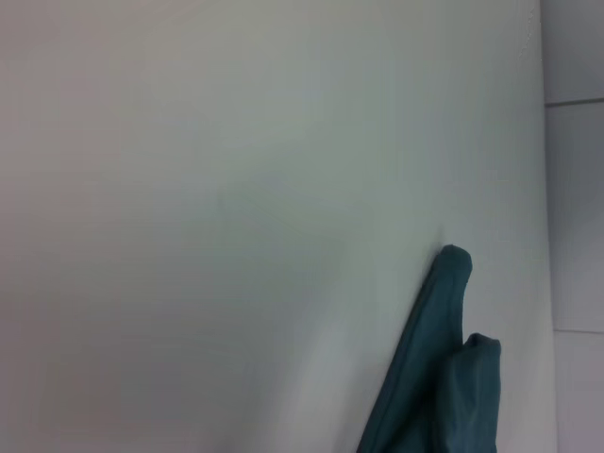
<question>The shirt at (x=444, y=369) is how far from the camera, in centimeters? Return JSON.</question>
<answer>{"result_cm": 26.2}</answer>
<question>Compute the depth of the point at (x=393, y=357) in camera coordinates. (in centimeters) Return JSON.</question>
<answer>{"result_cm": 24.7}</answer>
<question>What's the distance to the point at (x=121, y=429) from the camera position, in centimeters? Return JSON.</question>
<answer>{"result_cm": 10.5}</answer>
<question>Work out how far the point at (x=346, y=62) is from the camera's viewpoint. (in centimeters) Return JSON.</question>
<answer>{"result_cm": 20.2}</answer>
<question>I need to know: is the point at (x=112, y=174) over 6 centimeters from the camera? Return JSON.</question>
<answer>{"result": true}</answer>
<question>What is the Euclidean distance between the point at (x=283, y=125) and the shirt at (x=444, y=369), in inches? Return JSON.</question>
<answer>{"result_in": 6.1}</answer>
